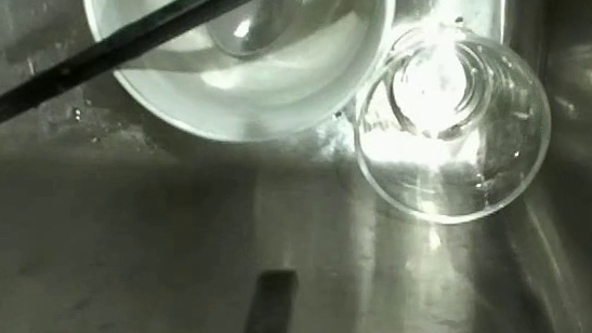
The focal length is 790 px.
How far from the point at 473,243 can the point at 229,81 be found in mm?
128

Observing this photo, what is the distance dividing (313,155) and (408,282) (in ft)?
0.357

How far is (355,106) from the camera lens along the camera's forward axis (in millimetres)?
380

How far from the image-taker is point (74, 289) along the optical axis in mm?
296

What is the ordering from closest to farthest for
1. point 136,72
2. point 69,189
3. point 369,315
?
point 369,315
point 136,72
point 69,189

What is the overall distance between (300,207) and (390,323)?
0.331 feet

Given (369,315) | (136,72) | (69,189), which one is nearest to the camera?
(369,315)

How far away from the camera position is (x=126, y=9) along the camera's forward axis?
321 mm

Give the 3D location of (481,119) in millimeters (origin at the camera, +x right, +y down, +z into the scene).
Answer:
(86, -22, 366)

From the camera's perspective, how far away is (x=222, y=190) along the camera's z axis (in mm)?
374

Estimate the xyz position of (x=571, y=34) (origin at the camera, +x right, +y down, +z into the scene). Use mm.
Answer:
(109, -52, 309)

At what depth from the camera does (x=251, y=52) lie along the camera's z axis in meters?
0.365

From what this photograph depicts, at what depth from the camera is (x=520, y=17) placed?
0.353m

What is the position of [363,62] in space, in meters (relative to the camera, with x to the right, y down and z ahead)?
(0.026, -0.040, 0.305)

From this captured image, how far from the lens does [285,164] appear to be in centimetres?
38.9

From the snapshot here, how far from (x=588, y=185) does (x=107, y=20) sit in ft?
0.610

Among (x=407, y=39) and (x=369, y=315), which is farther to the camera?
(x=407, y=39)

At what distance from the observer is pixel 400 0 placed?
36.2cm

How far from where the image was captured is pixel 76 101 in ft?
1.302

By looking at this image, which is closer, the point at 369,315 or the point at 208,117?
the point at 369,315

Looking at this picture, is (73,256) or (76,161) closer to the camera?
(73,256)

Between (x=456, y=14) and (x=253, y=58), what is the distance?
9.4cm

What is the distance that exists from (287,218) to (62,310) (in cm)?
10.8
